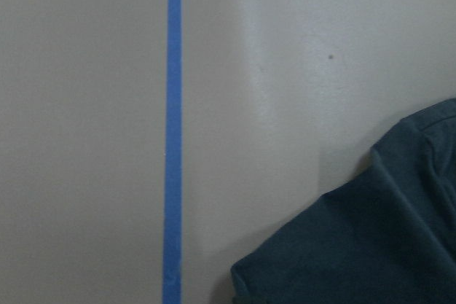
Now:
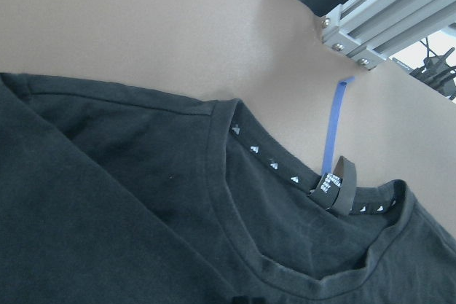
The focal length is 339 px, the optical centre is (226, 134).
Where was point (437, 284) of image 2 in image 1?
out of view
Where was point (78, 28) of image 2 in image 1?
[394, 68]
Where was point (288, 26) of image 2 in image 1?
out of view
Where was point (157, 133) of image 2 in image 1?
out of view
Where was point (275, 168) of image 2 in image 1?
out of view
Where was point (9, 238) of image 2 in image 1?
out of view
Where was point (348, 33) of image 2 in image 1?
out of view
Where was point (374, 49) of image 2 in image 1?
out of view
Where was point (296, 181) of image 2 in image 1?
out of view
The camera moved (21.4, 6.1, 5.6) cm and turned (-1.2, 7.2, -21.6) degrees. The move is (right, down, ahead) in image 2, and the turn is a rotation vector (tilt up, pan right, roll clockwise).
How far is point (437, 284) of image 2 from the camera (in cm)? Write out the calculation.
Same point in image 1: out of view, so can't triangulate
Depth ≈ 31.0 cm
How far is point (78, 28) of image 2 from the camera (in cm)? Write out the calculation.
Same point in image 1: (394, 68)
Lens distortion: small
With the camera's turn undone = (394, 68) rotated by (1.2, -7.2, 21.6) degrees = (358, 120)
Shift in x = 358 - 78 = 280 px
Pixels from centre = 358 - 226 = 132 px
Depth = (focal length · move right - pixels from centre · move ahead) / shift = (339 · 21.4 - 132 · 5.6) / 280 = (7254.6 - 739.2) / 280 = 6515.4 / 280 = 23.3 cm
